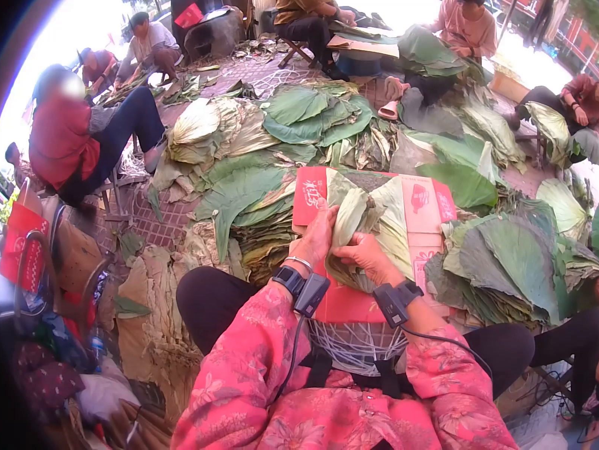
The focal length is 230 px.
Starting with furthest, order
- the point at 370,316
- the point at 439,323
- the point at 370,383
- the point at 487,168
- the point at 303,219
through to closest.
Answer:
the point at 487,168
the point at 303,219
the point at 370,316
the point at 370,383
the point at 439,323

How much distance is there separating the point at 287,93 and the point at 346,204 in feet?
3.088

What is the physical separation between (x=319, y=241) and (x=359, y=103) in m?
0.836

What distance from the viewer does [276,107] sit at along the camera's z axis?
1072 mm

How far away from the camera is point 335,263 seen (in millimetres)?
484

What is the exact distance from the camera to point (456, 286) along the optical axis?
17.90 inches

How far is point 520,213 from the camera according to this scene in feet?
2.082

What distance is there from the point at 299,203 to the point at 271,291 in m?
0.277

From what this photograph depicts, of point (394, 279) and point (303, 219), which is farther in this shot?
point (303, 219)

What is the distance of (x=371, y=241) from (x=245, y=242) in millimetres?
405

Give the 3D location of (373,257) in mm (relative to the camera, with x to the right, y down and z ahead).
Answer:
(128, 57, 382)

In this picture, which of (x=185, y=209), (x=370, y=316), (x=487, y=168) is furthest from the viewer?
(x=185, y=209)

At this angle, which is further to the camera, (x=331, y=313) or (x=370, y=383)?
(x=331, y=313)

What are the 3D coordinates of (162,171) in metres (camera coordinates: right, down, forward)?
(-0.707, -0.269, 1.002)

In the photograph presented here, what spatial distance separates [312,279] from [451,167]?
2.118ft

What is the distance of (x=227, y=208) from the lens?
78.1cm

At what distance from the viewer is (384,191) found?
1.799 ft

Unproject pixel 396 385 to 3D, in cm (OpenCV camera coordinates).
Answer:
(15.9, 28.1, 30.2)

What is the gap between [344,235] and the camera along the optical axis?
44.5 centimetres

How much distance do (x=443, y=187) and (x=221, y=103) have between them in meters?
1.030

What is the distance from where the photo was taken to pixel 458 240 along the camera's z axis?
0.474 m

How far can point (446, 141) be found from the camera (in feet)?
2.713

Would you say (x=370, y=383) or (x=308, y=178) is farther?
(x=308, y=178)
